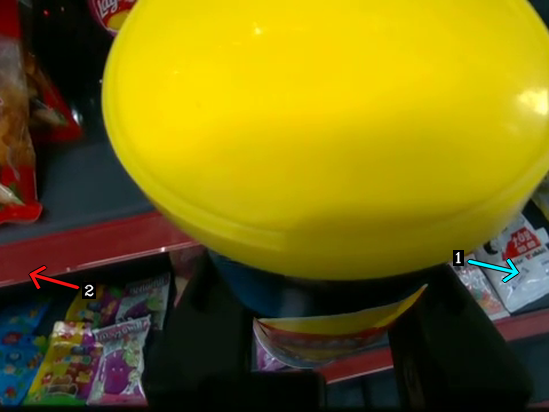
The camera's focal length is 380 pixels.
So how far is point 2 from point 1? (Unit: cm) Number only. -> 72.2
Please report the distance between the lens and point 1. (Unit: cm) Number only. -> 63.7
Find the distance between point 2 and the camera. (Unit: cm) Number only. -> 34.7
